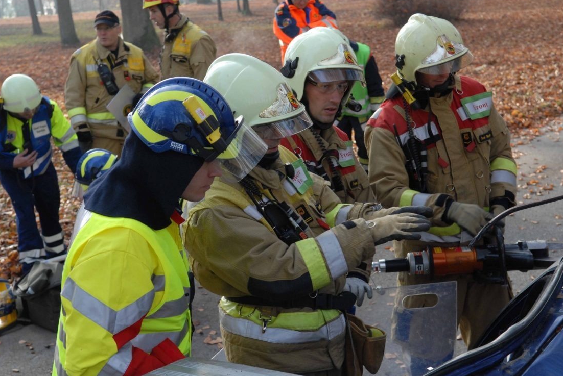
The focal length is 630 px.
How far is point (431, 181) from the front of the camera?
11.9ft

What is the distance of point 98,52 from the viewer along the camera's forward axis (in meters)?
7.01

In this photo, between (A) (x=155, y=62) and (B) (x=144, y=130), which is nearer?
(B) (x=144, y=130)

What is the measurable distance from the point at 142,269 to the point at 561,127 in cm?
1001

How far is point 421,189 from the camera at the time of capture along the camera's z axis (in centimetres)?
365

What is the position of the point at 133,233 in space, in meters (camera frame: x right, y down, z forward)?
(-0.46, 0.14, 1.97)

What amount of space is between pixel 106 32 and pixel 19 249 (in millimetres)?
2489

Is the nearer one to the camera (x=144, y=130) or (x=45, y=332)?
(x=144, y=130)

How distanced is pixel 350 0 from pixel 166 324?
115 ft

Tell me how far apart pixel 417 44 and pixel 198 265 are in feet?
6.16

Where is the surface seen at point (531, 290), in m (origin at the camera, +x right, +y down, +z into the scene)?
(0.92, 0.38, 2.32)

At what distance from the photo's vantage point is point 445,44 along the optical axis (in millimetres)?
3624

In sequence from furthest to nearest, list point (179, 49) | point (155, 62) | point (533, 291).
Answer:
1. point (155, 62)
2. point (179, 49)
3. point (533, 291)

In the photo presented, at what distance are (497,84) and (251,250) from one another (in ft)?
41.3

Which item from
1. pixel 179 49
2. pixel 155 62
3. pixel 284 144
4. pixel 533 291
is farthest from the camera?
pixel 155 62

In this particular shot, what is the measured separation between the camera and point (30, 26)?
1311 inches

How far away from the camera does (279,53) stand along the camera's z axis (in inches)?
761

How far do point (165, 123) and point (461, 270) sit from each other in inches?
69.8

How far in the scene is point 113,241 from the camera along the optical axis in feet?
6.35

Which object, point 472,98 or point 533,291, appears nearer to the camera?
point 533,291

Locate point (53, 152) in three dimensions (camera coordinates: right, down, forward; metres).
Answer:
(-3.87, -0.60, 10.73)

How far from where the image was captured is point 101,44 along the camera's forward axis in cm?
699

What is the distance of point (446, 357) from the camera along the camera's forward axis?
2.92m
